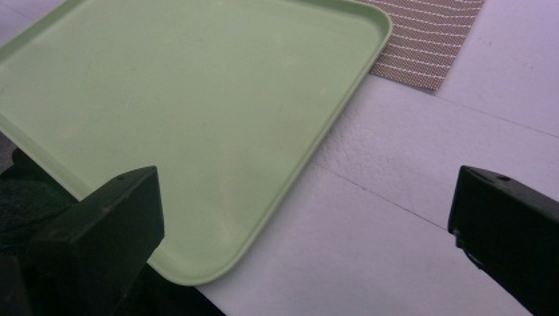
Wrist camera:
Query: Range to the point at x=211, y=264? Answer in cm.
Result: 17.7 cm
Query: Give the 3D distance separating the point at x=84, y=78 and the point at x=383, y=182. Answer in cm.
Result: 30.0 cm
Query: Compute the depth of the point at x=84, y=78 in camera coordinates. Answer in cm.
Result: 29.0 cm
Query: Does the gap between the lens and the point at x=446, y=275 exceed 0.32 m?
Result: nope
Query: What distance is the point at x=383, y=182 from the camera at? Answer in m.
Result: 0.190 m
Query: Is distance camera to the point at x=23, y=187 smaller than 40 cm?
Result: yep
